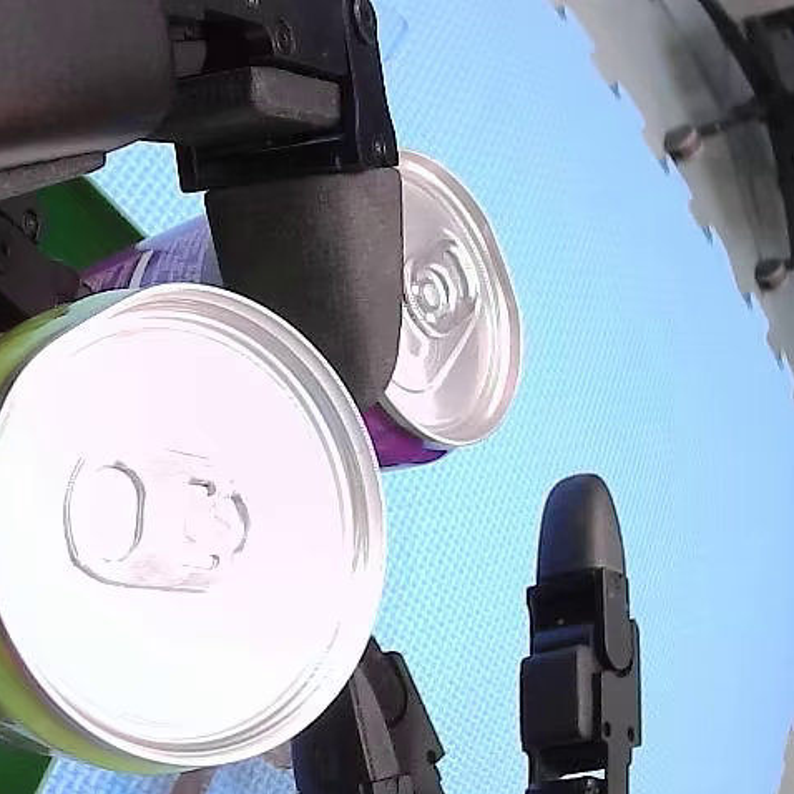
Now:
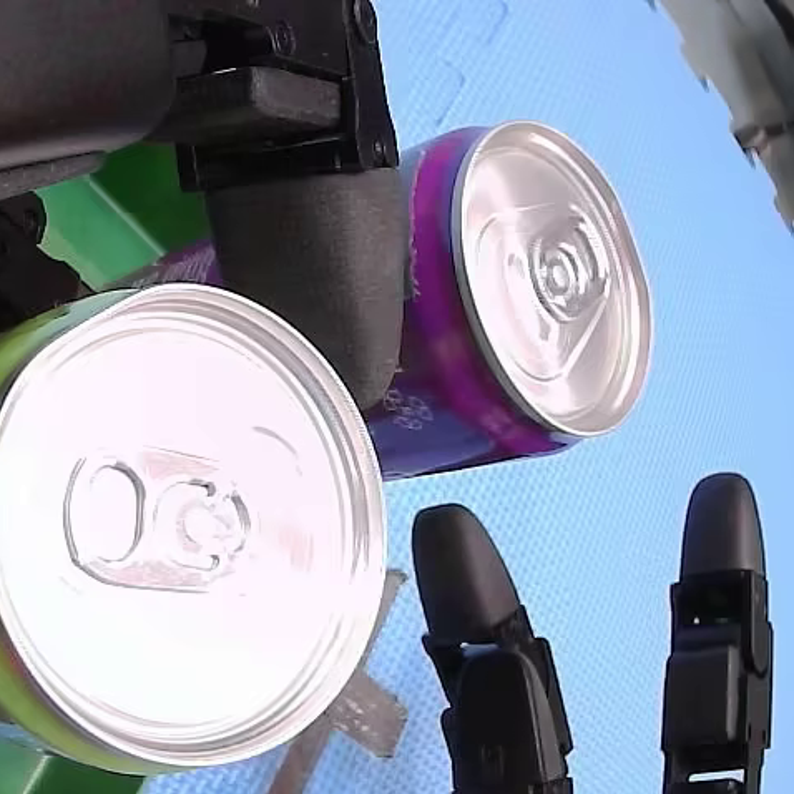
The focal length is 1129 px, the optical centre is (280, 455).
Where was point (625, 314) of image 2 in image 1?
[495, 330]
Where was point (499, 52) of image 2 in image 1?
[409, 68]
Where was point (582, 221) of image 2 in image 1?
[453, 244]
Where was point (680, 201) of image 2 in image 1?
[592, 209]
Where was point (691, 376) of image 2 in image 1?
[603, 379]
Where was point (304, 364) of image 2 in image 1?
moved
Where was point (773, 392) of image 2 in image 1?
[689, 393]
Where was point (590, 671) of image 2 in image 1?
[503, 668]
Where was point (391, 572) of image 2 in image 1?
hidden
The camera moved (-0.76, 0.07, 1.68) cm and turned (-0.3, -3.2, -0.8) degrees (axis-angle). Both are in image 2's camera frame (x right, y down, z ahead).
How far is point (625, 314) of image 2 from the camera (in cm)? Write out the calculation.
Match in image 1: (495, 330)
Lens distortion: too large to triangulate
Depth by eye ~ 18.1 cm
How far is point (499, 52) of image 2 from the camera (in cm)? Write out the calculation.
Match in image 1: (409, 68)
Lens distortion: too large to triangulate
Depth by eye ~ 41.0 cm
